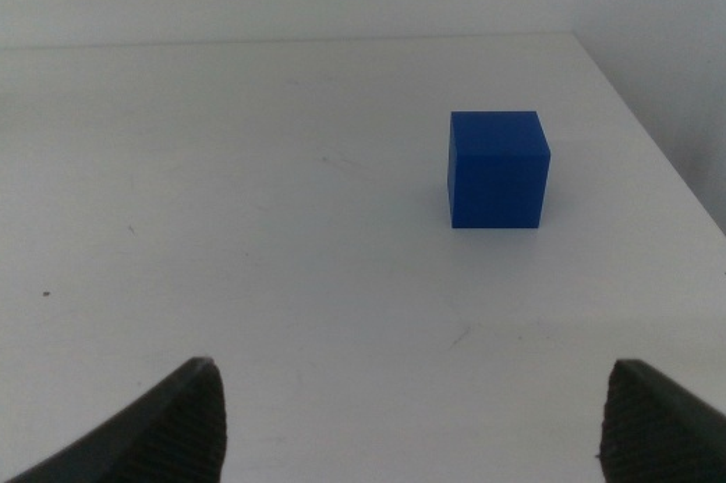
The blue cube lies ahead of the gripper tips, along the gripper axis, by 23.8 cm.
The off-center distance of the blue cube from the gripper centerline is 5.6 cm right.
